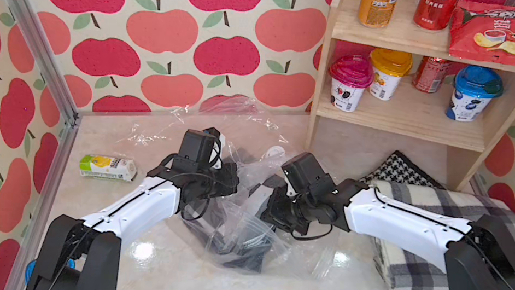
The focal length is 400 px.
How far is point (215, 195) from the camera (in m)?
0.843
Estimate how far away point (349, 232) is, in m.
0.657
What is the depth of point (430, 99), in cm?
97.4
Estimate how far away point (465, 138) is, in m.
0.899
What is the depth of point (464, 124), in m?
0.913
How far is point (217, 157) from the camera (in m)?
0.793
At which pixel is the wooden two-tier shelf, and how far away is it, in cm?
(453, 86), 86.5 cm
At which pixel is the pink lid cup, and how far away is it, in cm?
(349, 74), 86.8 cm
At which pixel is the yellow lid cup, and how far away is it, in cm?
(388, 66), 89.5 cm
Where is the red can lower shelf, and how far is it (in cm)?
(429, 74), 93.0 cm
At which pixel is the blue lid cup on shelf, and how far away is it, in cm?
(474, 86), 83.8 cm
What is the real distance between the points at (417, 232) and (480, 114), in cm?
51.4
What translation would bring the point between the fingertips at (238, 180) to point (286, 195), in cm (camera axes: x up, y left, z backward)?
-2.3, -9.8, 10.6
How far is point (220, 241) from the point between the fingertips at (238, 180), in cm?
15.2
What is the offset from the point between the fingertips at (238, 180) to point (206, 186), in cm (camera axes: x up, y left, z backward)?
-0.1, 6.2, 14.1
